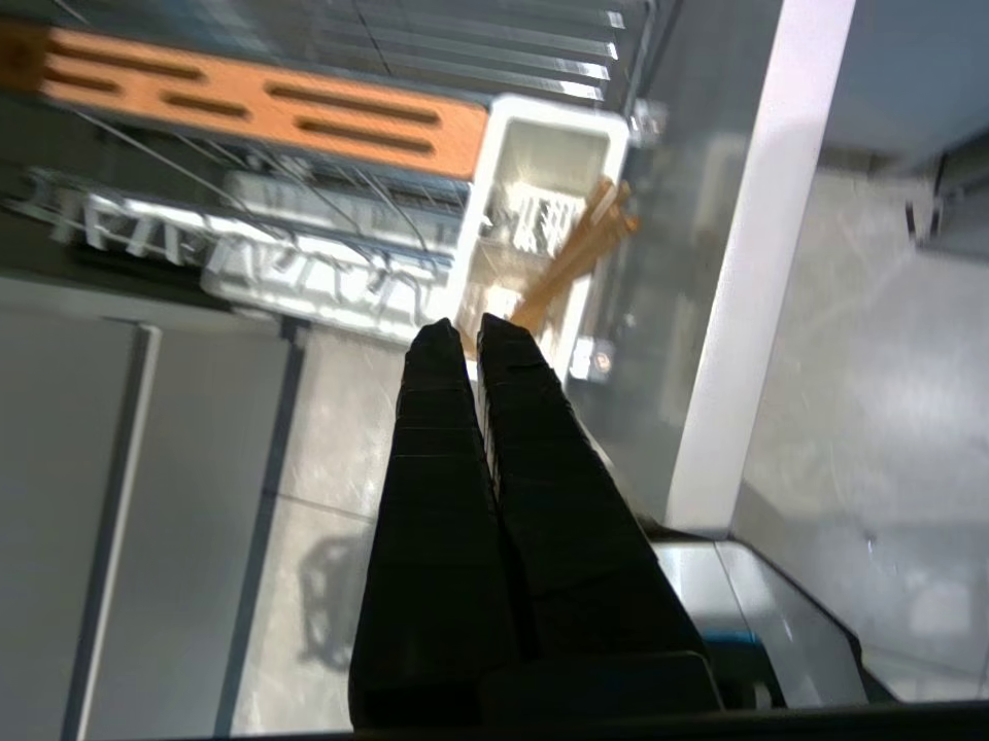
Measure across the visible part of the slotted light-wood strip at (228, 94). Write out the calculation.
Real span: about 4.4 cm
Opposite edges: (221, 131), (235, 59)
Apparent span = sqrt((235 - 221)^2 + (131 - 59)^2) = 73 px
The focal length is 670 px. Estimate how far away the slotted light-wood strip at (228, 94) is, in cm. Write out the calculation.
Distance from the camera = focal length * real span / apparent span = 670 * 4.4 / 73 = 40.4 cm
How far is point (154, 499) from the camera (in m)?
0.649
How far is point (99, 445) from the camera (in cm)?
54.6
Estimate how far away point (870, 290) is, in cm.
83.5
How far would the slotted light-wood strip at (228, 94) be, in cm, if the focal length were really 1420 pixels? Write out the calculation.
Distance from the camera = focal length * real span / apparent span = 1420 * 4.4 / 73 = 85.6 cm
